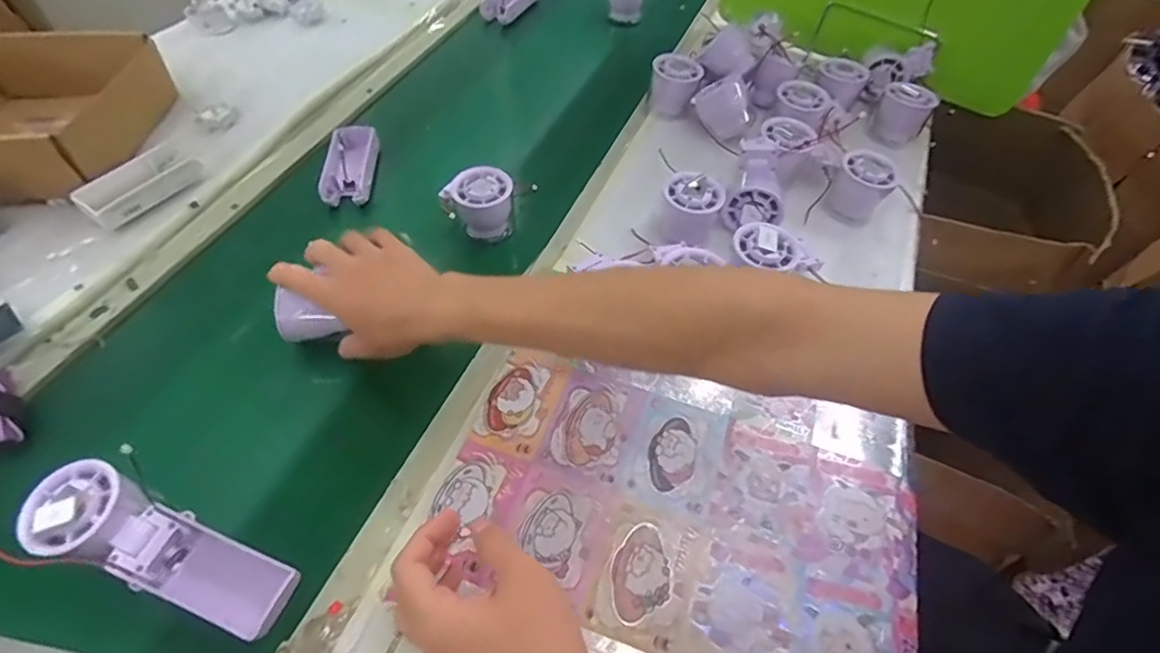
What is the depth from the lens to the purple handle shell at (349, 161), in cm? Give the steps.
Edge pixels: (353, 125), (336, 207)
Real size across the view ≈ 9.1 cm
Size in the image = √((353 − 336)² + (207 − 125)²) = 84 px
Focal length ≈ 590 px
Distance from the camera = focal length × real size ÷ size in the image = 590 × 9.1 ÷ 84 = 63.9 cm
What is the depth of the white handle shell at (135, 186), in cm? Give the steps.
Edge pixels: (89, 217), (196, 159)
Real size across the view ≈ 12.1 cm
Size in the image = √((196 − 89)² + (217 − 159)²) = 122 px
Distance from the camera = focal length × real size ÷ size in the image = 590 × 12.1 ÷ 122 = 58.5 cm
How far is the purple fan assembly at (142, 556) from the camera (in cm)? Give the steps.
Edge pixels: (30, 492), (291, 597)
Real size across the view ≈ 17.8 cm
Size in the image = √((291 − 30)² + (597 − 492)²) = 281 px
Distance from the camera = focal length × real size ÷ size in the image = 590 × 17.8 ÷ 281 = 37.4 cm
